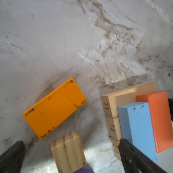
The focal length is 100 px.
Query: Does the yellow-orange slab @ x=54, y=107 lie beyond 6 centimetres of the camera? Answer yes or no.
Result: Yes
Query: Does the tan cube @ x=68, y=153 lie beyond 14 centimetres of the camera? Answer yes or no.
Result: No
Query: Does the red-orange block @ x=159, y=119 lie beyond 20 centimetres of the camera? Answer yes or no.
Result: No
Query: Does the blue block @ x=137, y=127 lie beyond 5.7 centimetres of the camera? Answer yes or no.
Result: Yes
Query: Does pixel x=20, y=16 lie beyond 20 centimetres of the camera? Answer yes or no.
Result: No
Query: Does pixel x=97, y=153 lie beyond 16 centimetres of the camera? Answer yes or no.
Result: No
